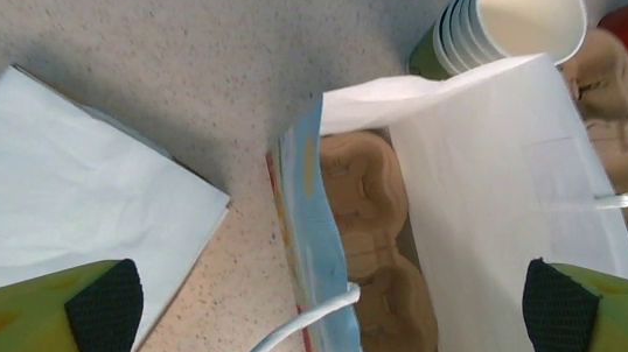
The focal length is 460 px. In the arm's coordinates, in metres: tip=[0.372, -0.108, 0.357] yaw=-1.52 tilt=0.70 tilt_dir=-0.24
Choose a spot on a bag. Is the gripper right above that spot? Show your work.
Bag: pixel (501, 177)
Spot straight below the gripper: (250, 224)
Gap right in the picture ≈ 0.140 m
Gap up in the picture ≈ 0.033 m
Picture right, in the arm's axes = (cos(yaw), sin(yaw)) = (cos(-1.52), sin(-1.52)) = (0.051, -0.999)
Picture up, in the arm's axes = (-sin(yaw), cos(yaw)) = (0.999, 0.051)
Move = gap right * picture right + gap up * picture up = 0.140 * (0.051, -0.999) + 0.033 * (0.999, 0.051) = (0.040, -0.138) m
New position = tip + move = (0.372, -0.108) + (0.040, -0.138) = (0.412, -0.246) m
Length of the move = sqrt(0.040^2 + (-0.138)^2) = 0.144 m
Lined up (within 0.02 m)? 0.144 >= 0.02, so no
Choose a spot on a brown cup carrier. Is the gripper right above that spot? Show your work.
Brown cup carrier: pixel (384, 259)
Spot straight below the gripper: (250, 224)
Gap right in the picture ≈ 0.117 m
Gap up in the picture ≈ -0.030 m
Picture right, in the arm's axes = (cos(yaw), sin(yaw)) = (cos(-1.52), sin(-1.52)) = (0.051, -0.999)
Picture up, in the arm's axes = (-sin(yaw), cos(yaw)) = (0.999, 0.051)
Move = gap right * picture right + gap up * picture up = 0.117 * (0.051, -0.999) + (-0.030) * (0.999, 0.051) = (-0.024, -0.118) m
New position = tip + move = (0.372, -0.108) + (-0.024, -0.118) = (0.348, -0.226) m
Length of the move = sqrt((-0.024)^2 + (-0.118)^2) = 0.120 m
Lined up (within 0.02 m)? 0.120 >= 0.02, so no
